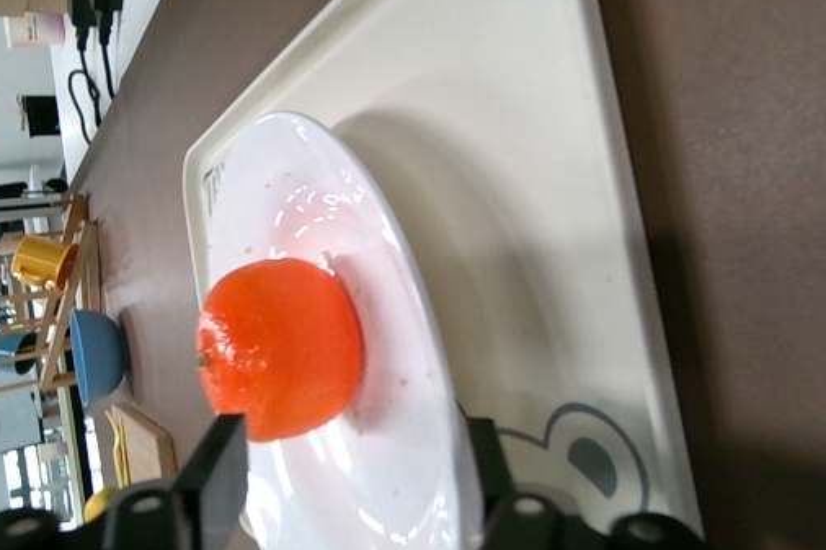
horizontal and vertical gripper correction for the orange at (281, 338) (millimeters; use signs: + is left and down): (32, -8)
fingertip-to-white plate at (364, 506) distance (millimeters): 117
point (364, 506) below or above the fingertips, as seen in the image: below
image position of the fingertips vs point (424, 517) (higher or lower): higher
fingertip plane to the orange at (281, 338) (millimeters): 71
